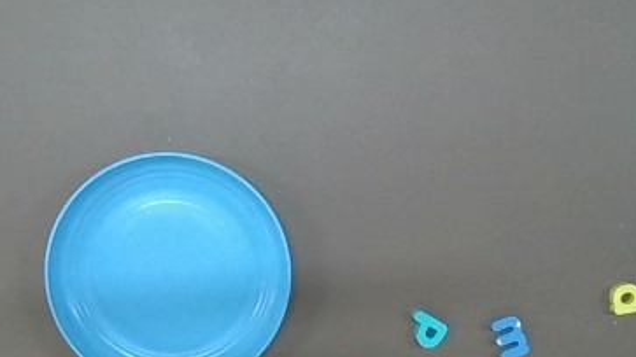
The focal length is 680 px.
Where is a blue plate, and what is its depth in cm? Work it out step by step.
Pixel: (167, 254)
Edges: (46, 273), (289, 273)
Apparent span = 289 − 46 = 243 px
Physical span ≈ 19.6 cm
Distance from the camera = focal length × physical span / apparent span = 680 × 19.6 / 243 = 54.8 cm
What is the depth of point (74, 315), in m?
0.556
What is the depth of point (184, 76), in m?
0.551
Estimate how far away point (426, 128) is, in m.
0.555
